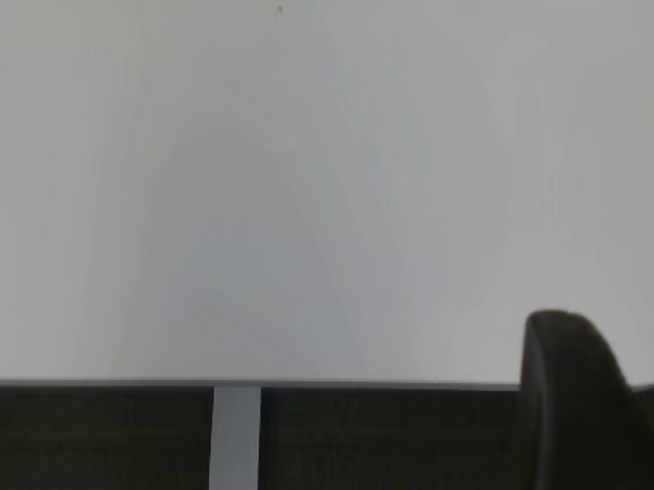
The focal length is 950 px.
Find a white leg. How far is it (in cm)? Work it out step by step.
Position in the image: (236, 427)
Opposite edges: (211, 445), (258, 447)
Size in the image = √((258 - 211)² + (447 - 445)²) = 47 px
True size ≈ 6.1 cm
Depth = focal length · true size / size in the image = 950 · 6.1 / 47 = 123.3 cm
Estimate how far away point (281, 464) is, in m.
1.26
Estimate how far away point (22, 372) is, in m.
0.46
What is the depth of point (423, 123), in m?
0.51
